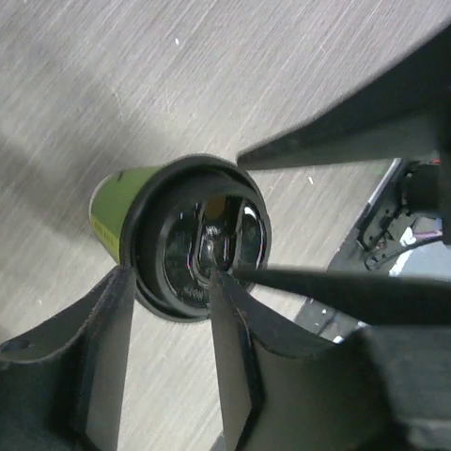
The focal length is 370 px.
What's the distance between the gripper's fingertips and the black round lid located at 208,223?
0.042 m

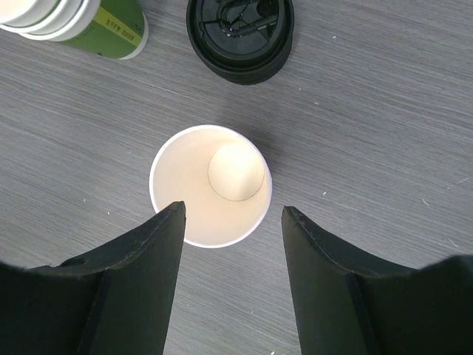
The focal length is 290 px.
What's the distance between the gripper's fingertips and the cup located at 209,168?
0.165 m

